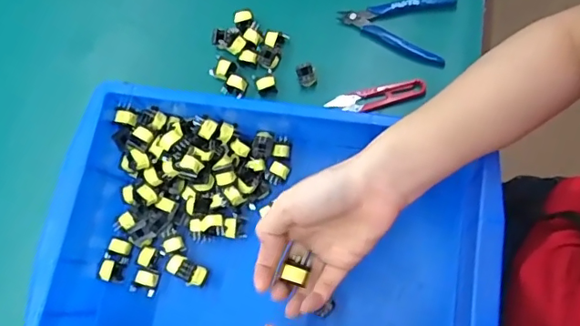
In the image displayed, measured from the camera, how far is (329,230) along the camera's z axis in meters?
0.395

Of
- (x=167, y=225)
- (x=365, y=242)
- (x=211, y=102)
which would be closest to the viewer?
(x=365, y=242)

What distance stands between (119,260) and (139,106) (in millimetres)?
145

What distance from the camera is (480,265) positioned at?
1.310 ft

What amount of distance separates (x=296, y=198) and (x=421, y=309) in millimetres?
192

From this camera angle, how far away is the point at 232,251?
0.505 metres

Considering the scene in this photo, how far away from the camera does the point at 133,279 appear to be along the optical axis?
508 millimetres

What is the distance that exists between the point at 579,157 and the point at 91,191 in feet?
1.984

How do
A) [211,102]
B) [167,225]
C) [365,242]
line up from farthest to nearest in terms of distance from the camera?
1. [167,225]
2. [211,102]
3. [365,242]

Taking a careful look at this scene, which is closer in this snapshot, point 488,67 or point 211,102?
point 488,67

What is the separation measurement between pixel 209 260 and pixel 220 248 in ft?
0.053

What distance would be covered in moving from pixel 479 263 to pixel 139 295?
30.7cm

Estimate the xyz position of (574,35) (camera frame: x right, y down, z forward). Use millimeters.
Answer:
(221, -98, 382)

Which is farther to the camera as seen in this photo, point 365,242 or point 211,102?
point 211,102

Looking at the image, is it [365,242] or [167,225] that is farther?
[167,225]

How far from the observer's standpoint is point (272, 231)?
0.380 metres

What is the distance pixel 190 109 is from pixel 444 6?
0.281 meters

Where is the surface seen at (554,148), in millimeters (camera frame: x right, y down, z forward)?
(362, -19, 685)

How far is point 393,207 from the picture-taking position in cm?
36.5

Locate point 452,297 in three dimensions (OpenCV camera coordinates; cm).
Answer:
(14.8, 12.2, 46.7)

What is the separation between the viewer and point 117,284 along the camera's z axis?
0.508m

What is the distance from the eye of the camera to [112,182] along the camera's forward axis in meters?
0.518

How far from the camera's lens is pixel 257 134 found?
1.637 feet
